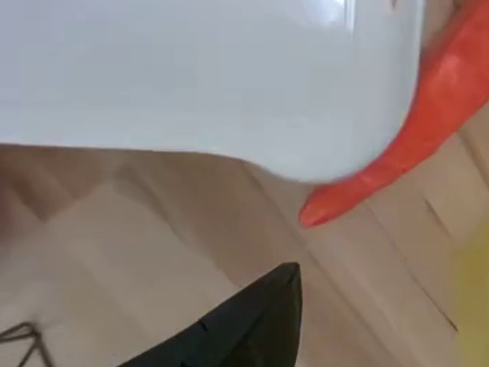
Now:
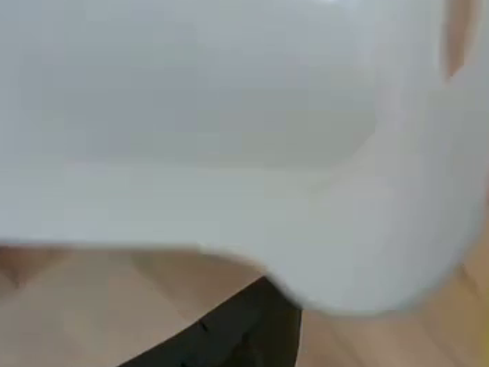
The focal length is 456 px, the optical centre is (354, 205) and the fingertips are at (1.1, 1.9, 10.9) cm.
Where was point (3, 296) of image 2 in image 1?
[30, 233]
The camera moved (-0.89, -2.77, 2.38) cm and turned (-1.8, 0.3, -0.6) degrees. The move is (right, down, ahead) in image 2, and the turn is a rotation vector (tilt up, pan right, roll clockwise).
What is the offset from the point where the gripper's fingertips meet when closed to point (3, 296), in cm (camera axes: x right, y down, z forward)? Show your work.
Match in image 1: (30, 233)
Lens distortion: small
With the camera's turn undone = (30, 233) rotated by (1.8, -0.3, 0.6) degrees = (27, 215)
Disparity in y = 215 - 296 = -81 px
Pixels from centre = 215 - 205 = 10 px
Depth = (focal length * move down - pixels from centre * move ahead) / disparity = (456 * (-2.77) - 10 * 2.38) / (-81) = (-1263.12 - 23.8) / (-81) = -1286.92 / (-81) = 15.9 cm
Right of the camera = (x - centre x) * depth / focal length = (3 - 354) * 15.9 / 456 = -12.2 cm
Down from the camera = (y - centre y) * depth / focal length = (296 - 205) * 15.9 / 456 = 3.2 cm
Offset = (right, down, depth) - fingertips = (-12.2, 3.2, 15.9) - (1.1, 1.9, 10.9) = (-13.3, 1.3, 5.0) cm
Between the fingers? no
